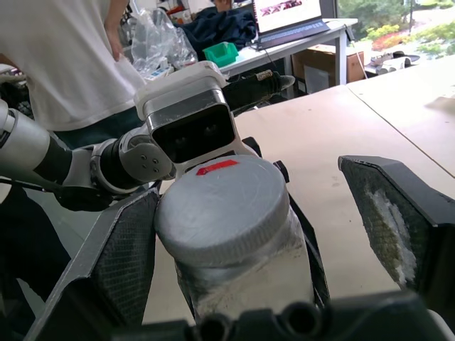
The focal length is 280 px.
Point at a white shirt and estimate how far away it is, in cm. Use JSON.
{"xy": [64, 57], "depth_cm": 94.8}
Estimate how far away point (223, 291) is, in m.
0.09
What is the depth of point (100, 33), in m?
1.00
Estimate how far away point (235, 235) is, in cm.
7.9
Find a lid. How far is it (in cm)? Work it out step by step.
Pixel: (221, 206)
Edge pixels: (169, 251), (277, 169)
Span in the image = sqrt((277 - 169)^2 + (251 - 169)^2) = 136 px
True span: about 4.4 cm
Depth = focal length * true span / span in the image = 280 * 4.4 / 136 = 9.1 cm
